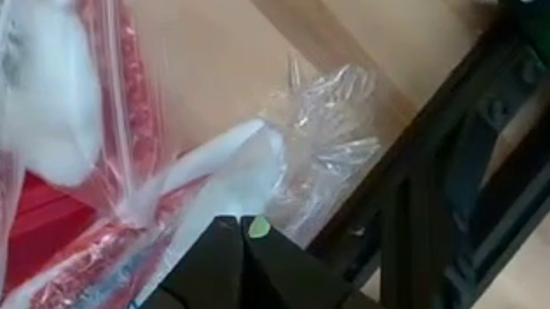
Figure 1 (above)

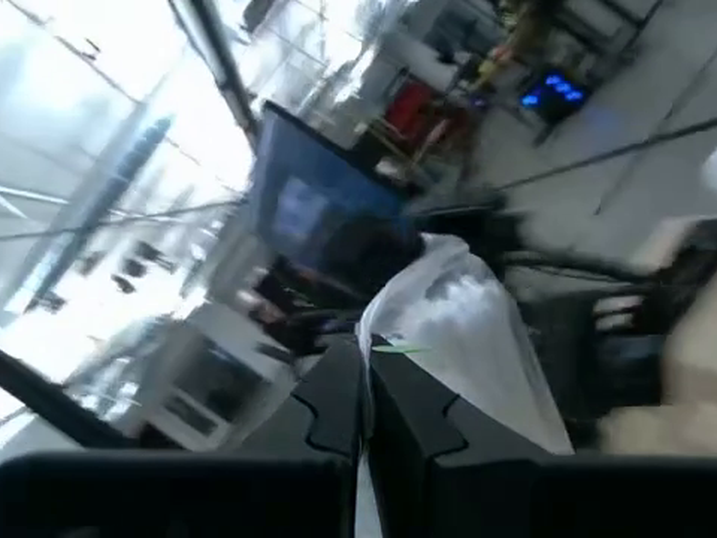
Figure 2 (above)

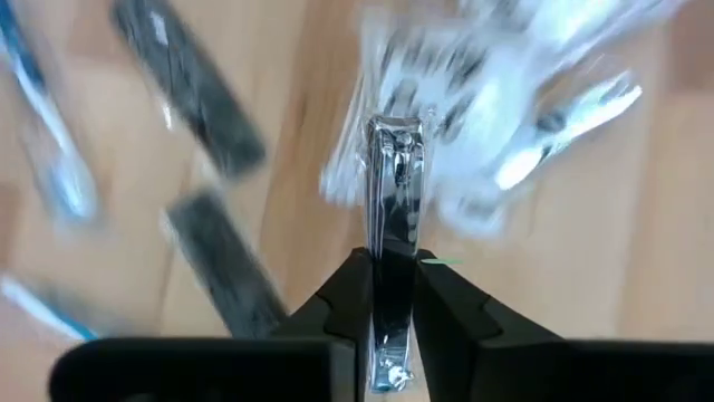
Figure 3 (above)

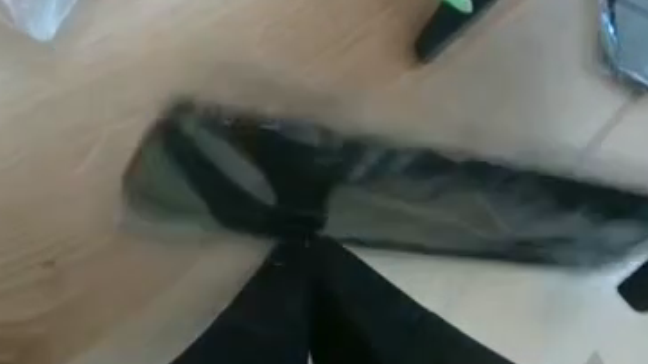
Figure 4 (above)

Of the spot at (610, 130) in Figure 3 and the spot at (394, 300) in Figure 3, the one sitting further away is the spot at (610, 130) in Figure 3.
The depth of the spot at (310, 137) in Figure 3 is 18 centimetres.
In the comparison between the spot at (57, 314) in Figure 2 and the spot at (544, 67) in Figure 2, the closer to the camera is the spot at (57, 314) in Figure 2.
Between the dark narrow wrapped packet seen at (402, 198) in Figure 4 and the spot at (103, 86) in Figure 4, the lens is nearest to the spot at (103, 86) in Figure 4.
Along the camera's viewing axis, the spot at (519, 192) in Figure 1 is 27 centimetres out.
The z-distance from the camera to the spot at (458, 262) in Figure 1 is 20 centimetres.
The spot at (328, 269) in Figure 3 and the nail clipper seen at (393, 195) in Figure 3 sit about 9 centimetres from each other.
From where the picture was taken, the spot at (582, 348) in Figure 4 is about 16 centimetres away.
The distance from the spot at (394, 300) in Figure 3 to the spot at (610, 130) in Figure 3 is 14 centimetres.
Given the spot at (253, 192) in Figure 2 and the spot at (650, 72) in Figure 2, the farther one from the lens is the spot at (650, 72) in Figure 2.
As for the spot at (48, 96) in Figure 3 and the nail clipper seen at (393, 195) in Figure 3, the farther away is the spot at (48, 96) in Figure 3.
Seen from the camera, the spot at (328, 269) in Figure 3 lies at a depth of 18 centimetres.
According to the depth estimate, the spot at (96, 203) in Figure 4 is 9 centimetres from the camera.
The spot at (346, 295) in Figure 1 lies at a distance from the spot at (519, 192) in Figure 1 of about 21 centimetres.
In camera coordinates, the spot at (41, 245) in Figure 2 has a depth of 344 centimetres.
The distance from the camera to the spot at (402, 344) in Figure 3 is 10 centimetres.
